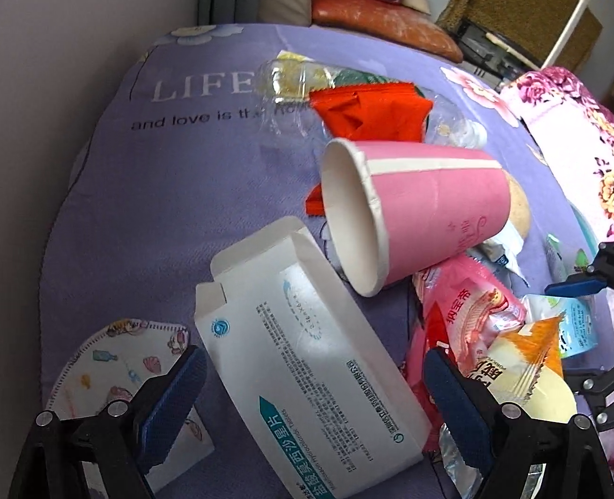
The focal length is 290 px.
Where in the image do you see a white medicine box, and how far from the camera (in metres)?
(302, 372), 0.117 metres

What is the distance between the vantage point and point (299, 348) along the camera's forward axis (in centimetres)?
12.1

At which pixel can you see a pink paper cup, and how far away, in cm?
[420, 211], 10.8 cm

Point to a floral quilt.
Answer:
[590,145]

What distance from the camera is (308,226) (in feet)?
0.603

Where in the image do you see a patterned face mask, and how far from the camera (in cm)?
[118,367], 11.8 cm

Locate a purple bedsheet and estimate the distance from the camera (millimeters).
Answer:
[170,192], 177 millimeters

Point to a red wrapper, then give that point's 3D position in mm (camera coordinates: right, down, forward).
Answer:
[368,107], at (32, -75, 137)

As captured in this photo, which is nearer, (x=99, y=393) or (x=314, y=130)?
(x=99, y=393)

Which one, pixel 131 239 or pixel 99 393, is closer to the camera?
pixel 99 393

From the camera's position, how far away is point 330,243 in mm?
179

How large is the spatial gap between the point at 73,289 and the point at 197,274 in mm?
83

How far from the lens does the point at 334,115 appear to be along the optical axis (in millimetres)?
147

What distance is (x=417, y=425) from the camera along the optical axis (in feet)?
0.342

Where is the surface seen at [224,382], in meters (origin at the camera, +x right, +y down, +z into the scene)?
(-0.038, 0.060, 0.120)

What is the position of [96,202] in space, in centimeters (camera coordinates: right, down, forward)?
(-14.6, -3.6, 16.2)

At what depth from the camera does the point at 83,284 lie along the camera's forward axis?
5.34 inches

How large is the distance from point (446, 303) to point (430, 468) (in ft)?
0.335

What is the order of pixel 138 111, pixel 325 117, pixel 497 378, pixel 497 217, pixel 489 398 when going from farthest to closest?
pixel 138 111 > pixel 325 117 > pixel 497 217 > pixel 497 378 > pixel 489 398

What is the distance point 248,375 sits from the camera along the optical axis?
119mm

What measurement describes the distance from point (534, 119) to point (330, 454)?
0.895 metres

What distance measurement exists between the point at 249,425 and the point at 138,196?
0.514ft

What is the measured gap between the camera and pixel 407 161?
0.111 m
